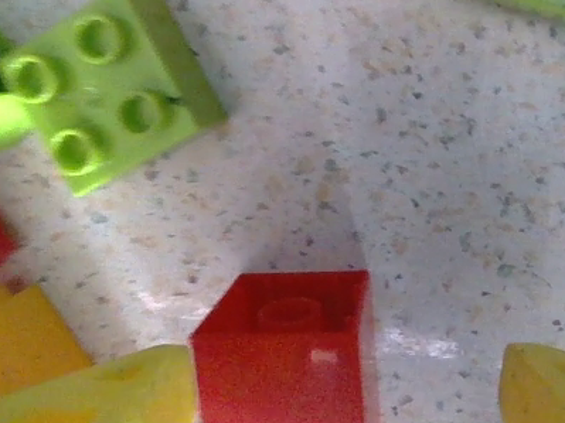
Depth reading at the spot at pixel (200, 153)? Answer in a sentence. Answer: The spot at pixel (200, 153) appears at a camera distance of 13.0 centimeters.
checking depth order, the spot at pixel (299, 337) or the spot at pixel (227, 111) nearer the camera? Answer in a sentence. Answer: For the spot at pixel (299, 337) versus the spot at pixel (227, 111), closer to the camera is the spot at pixel (299, 337).
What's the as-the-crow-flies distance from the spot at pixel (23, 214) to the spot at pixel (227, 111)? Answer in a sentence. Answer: Going straight from the spot at pixel (23, 214) to the spot at pixel (227, 111) covers 6.0 centimeters.
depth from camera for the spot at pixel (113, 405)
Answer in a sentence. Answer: In camera coordinates, the spot at pixel (113, 405) has a depth of 7.4 centimeters.
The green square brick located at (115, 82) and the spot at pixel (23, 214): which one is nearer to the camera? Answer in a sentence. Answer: Measured from the camera, the closer of the green square brick located at (115, 82) and the spot at pixel (23, 214) is the green square brick located at (115, 82).
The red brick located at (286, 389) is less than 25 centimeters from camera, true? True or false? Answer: true
